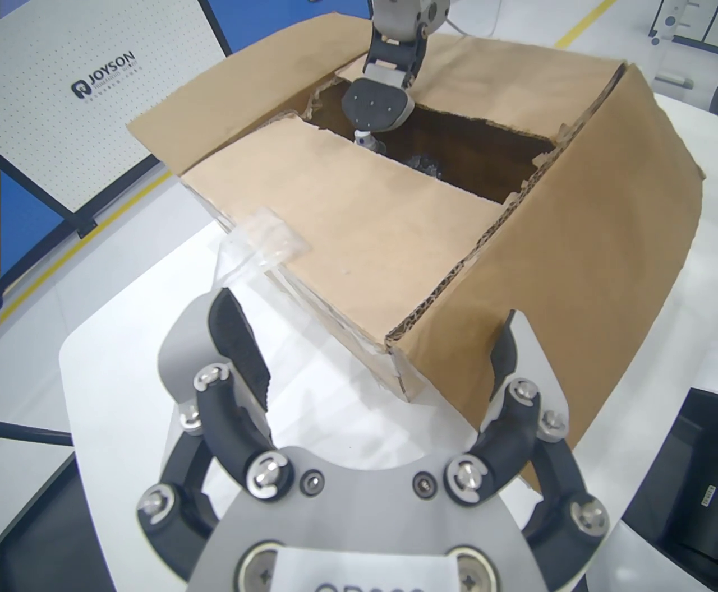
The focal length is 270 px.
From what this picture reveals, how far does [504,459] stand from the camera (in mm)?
63

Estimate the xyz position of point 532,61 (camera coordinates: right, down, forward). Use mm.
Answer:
(146, -206, 217)

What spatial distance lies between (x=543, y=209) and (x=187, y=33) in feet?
7.941

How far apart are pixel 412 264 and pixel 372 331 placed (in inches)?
1.52

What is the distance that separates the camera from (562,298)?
0.468 ft

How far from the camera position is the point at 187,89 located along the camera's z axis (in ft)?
0.898

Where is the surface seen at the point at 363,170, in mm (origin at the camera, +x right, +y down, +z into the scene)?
(-1, -87, 183)

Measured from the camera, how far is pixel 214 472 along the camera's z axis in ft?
0.839

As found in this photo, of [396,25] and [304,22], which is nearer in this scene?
[396,25]

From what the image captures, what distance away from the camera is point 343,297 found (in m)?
0.130

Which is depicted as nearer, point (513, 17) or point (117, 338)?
point (117, 338)

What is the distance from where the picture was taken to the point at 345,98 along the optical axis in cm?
22.9

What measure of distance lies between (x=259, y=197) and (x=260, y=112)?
0.417 ft

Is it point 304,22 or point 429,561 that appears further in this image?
point 304,22

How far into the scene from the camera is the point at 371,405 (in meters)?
0.255

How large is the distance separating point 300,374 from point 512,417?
240 millimetres

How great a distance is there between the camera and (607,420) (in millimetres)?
212

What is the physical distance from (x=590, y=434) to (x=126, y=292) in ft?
1.964

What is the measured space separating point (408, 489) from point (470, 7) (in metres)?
3.631

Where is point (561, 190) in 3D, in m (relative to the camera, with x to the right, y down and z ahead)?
(0.105, -0.057, 0.139)

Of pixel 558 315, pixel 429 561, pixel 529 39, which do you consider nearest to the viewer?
pixel 429 561

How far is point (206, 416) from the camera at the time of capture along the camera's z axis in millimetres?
69

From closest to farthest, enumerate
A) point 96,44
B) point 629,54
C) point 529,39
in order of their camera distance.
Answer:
point 96,44
point 629,54
point 529,39
